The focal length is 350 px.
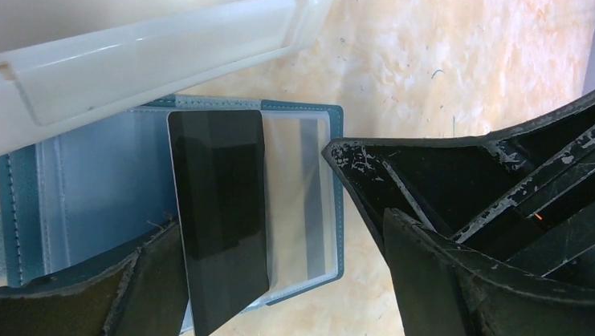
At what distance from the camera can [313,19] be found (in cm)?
13.3

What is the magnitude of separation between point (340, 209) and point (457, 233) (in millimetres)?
93

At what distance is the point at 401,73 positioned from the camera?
0.244 metres

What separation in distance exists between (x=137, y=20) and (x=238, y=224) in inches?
3.61

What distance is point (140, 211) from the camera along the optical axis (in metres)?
0.132

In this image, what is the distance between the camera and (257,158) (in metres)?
0.160

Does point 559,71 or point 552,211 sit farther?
point 559,71

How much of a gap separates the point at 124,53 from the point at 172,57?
15mm

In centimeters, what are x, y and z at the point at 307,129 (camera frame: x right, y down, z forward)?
(0.5, -2.1, 19.3)

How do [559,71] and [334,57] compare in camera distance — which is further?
[559,71]

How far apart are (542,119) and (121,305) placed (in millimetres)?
140

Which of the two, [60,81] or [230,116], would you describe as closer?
[60,81]

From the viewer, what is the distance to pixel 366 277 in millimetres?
240

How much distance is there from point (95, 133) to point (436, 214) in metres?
0.137

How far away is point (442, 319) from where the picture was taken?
0.090 meters

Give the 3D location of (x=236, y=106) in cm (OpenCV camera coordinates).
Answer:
(-2.9, -2.9, 16.2)

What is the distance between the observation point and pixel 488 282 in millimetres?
76

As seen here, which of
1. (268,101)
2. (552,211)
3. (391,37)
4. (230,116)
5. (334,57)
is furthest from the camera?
(391,37)

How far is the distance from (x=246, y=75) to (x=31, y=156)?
0.305 feet

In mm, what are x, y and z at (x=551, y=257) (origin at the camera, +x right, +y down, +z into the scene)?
(83, 29, 114)

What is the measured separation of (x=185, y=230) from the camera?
127 mm

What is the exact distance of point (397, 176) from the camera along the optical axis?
0.516ft

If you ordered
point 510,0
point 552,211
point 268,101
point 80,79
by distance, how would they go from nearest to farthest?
point 80,79
point 552,211
point 268,101
point 510,0
